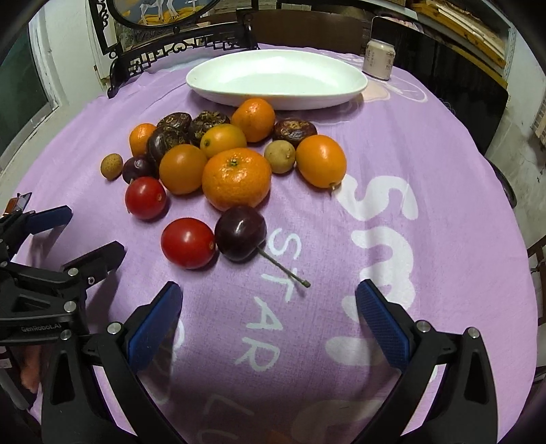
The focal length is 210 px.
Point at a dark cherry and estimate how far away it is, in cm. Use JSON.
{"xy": [241, 229], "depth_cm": 10.8}
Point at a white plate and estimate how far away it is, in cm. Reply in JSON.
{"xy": [290, 79], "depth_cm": 26.8}
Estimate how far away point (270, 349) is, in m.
0.094
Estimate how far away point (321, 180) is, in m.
0.138
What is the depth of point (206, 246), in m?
0.106
